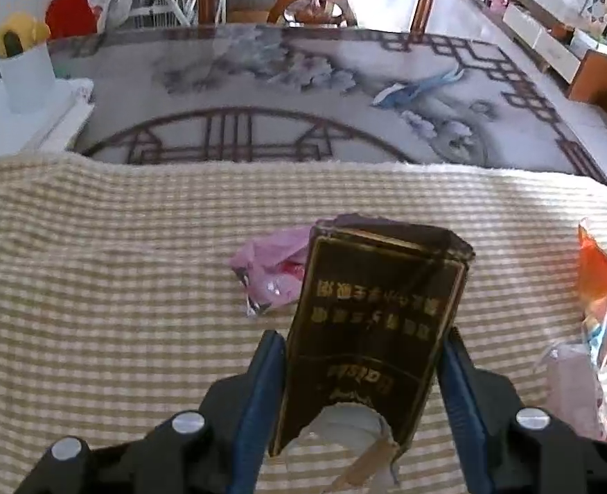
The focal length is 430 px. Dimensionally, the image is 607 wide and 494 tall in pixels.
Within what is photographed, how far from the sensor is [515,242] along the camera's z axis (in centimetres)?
35.0

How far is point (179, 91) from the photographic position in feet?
1.520

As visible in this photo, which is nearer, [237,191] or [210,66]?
[237,191]

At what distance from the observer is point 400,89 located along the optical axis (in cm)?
50.2

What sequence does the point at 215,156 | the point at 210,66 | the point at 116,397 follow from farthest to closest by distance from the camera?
the point at 210,66, the point at 215,156, the point at 116,397

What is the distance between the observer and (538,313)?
305mm

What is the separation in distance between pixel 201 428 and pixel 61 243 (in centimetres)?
28.9

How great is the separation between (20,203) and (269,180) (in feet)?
0.738

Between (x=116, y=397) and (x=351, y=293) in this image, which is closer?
(x=351, y=293)

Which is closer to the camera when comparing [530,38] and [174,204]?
[174,204]

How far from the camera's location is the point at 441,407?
25.8 centimetres

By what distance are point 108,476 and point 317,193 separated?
1.042ft

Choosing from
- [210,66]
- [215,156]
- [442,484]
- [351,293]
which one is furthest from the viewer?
[210,66]

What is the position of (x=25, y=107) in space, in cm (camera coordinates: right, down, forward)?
(-29.5, -13.8, 35.9)

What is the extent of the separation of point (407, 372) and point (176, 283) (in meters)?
0.227

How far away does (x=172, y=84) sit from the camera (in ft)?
1.557

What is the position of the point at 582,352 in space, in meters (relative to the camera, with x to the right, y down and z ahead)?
(0.188, 0.075, 0.241)

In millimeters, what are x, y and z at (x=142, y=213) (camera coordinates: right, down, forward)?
(-136, -27, 341)

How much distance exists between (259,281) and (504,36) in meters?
3.207

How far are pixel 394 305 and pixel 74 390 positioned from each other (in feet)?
0.783

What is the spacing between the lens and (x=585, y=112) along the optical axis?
208.4cm

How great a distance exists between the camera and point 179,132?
0.416m

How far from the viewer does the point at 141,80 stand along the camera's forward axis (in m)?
0.477
